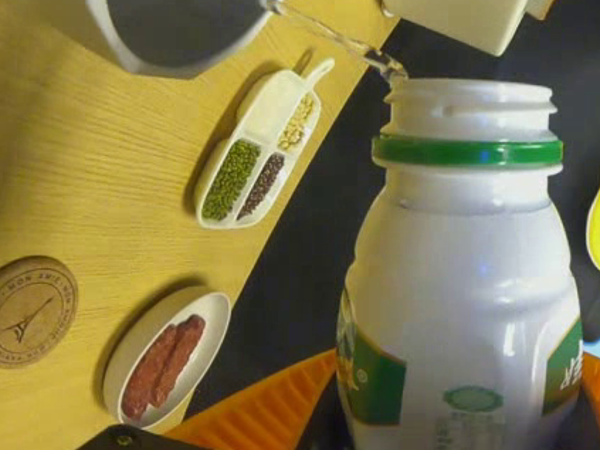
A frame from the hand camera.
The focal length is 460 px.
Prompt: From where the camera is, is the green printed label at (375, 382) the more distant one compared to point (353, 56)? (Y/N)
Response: N

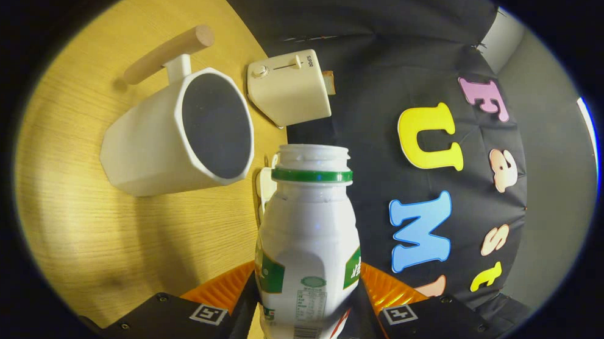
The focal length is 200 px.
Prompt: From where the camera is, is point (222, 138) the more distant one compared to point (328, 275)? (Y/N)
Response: Y

